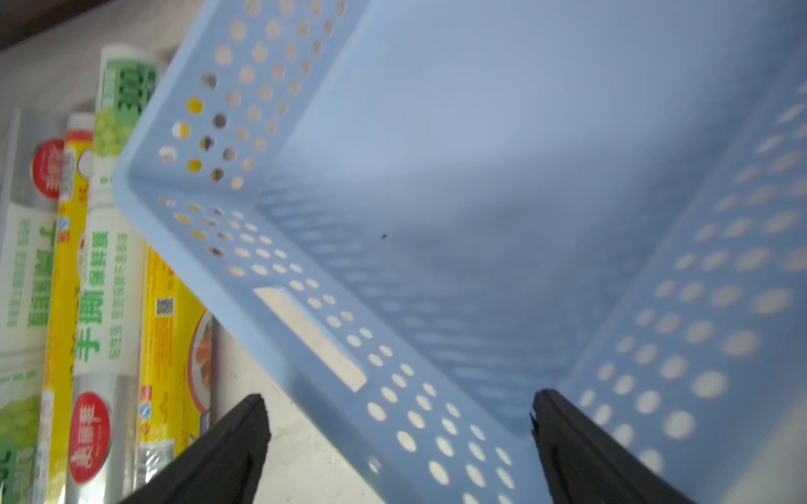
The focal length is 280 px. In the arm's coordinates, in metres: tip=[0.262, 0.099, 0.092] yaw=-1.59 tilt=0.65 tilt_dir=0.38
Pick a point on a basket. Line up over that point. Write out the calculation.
Basket: pixel (472, 203)
Where the gripper would land: (437, 354)
Error right in the picture: about 0.022 m
Error up in the picture: about 0.085 m
Picture right, in the arm's axes = (cos(yaw), sin(yaw)) = (cos(-1.59), sin(-1.59)) = (-0.019, -1.000)
Picture up, in the arm's axes = (-sin(yaw), cos(yaw)) = (1.000, -0.019)
Move = error right * picture right + error up * picture up = 0.022 * (-0.019, -1.000) + 0.085 * (1.000, -0.019) = (0.085, -0.024) m
Target = tip + move = (0.262, 0.099) + (0.085, -0.024) = (0.347, 0.075) m
Length of the move = sqrt(0.085^2 + (-0.024)^2) = 0.088 m
Already lined up (within 0.02 m)? 0.088 >= 0.02, so no
